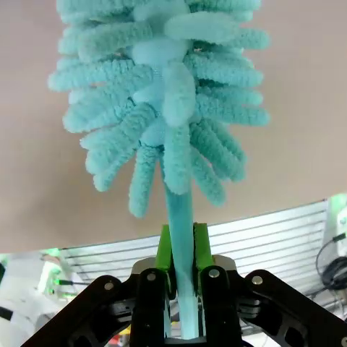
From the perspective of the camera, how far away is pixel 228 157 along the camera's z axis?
0.10m

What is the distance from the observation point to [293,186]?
0.28 m

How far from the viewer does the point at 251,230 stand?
515 mm

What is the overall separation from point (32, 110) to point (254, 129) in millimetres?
225

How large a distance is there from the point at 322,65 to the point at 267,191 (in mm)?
152

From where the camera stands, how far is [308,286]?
632 millimetres

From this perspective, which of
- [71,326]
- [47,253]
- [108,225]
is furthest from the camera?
[47,253]

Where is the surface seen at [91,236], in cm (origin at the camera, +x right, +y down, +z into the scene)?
(-10.9, 8.3, 32.9)

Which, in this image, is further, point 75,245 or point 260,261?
point 260,261

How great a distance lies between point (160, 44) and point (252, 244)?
1.740 feet

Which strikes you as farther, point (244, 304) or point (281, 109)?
point (281, 109)

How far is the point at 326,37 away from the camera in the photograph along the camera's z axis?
0.19m

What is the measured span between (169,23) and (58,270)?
0.63 metres

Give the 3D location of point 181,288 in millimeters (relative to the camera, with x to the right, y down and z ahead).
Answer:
(3, 57, 122)

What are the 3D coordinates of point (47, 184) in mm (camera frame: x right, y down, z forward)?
(-147, 12, 285)

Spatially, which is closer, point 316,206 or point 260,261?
point 316,206

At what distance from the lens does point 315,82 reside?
0.22 m

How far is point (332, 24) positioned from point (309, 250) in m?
0.52

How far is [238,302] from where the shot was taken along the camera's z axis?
0.330 ft

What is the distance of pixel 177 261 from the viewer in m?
0.12

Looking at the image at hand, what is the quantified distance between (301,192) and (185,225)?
0.762 ft

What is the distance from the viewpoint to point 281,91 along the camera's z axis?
226 millimetres

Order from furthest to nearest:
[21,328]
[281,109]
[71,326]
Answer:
[21,328], [281,109], [71,326]
